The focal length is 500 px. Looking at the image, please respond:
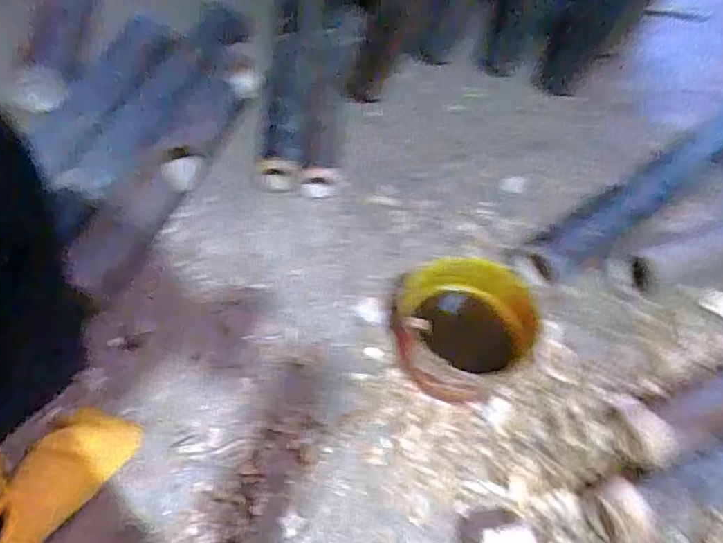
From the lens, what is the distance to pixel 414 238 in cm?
71.4

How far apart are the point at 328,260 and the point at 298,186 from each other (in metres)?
0.13

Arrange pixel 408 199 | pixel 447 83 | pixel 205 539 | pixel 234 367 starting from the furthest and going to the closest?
pixel 447 83 > pixel 408 199 > pixel 234 367 > pixel 205 539

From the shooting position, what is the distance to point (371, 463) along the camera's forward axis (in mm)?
554

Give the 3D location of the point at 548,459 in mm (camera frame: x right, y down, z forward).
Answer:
(206, 207, 554)

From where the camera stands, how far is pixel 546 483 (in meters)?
0.54

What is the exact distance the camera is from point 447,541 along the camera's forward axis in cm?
51.4

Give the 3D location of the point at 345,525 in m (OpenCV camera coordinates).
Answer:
(-0.017, 0.262, 0.520)

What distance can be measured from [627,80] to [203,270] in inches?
30.46

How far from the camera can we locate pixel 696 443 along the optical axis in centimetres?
52.9

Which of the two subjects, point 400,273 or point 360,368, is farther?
point 400,273

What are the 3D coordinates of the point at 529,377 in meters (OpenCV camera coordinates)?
(0.202, 0.128, 0.604)

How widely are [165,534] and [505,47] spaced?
0.82m

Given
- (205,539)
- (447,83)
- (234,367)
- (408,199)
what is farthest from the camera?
(447,83)

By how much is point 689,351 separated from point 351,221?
47.1 centimetres

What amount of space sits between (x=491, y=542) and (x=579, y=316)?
307mm

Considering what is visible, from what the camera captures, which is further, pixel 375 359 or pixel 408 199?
pixel 408 199

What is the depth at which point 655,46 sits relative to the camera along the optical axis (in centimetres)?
89.2

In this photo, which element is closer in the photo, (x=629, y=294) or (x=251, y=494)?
(x=251, y=494)

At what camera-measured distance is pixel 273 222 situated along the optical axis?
72.8cm

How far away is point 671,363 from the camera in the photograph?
62.5 cm

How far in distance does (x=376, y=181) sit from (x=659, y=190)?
39.8cm

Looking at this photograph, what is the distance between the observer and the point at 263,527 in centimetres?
51.6
